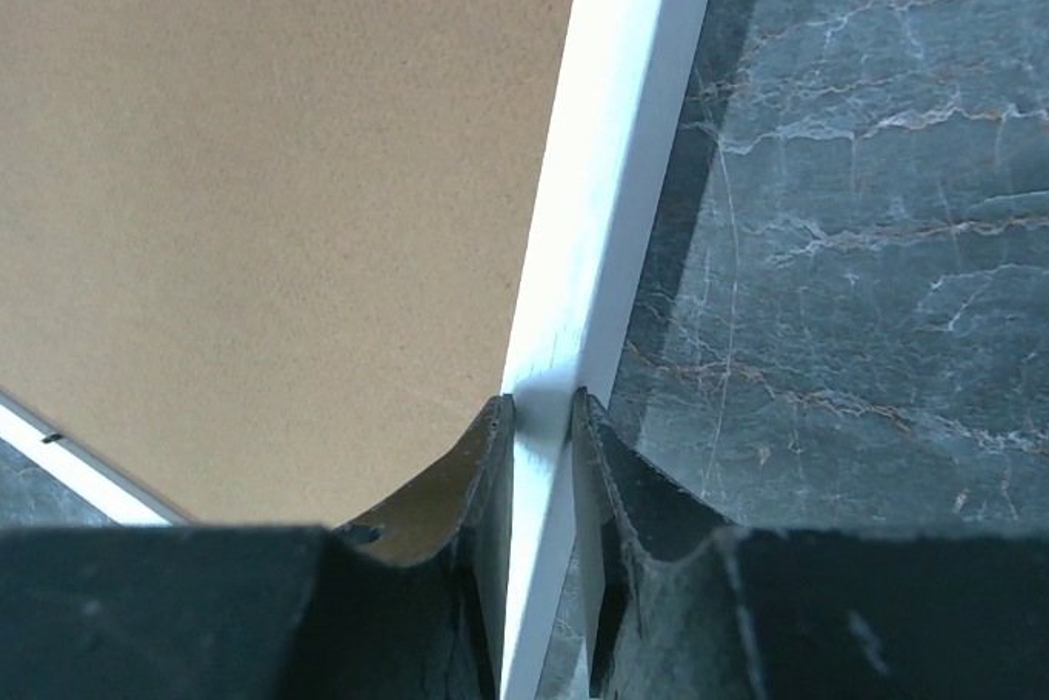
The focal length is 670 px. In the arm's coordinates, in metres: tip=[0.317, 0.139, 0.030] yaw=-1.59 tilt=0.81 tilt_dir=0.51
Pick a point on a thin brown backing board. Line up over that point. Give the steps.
Thin brown backing board: at (225, 145)
Spot straight below the gripper: (546, 406)
Gap right in the image ≈ -0.105 m
Gap up in the image ≈ 0.060 m
Image right, in the arm's axes = (cos(yaw), sin(yaw)) = (cos(-1.59), sin(-1.59)) = (-0.019, -1.000)
Image up, in the arm's axes = (-sin(yaw), cos(yaw)) = (1.000, -0.019)
Move = gap right × image right + gap up × image up = -0.105 × (-0.019, -1.000) + 0.060 × (1.000, -0.019) = (0.062, 0.104) m
Target = tip + move = (0.317, 0.139) + (0.062, 0.104) = (0.379, 0.243) m
Length of the move = √(0.062² + 0.104²) = 0.121 m
Already lined up (within 0.02 m)? 0.121 ≥ 0.02, so no
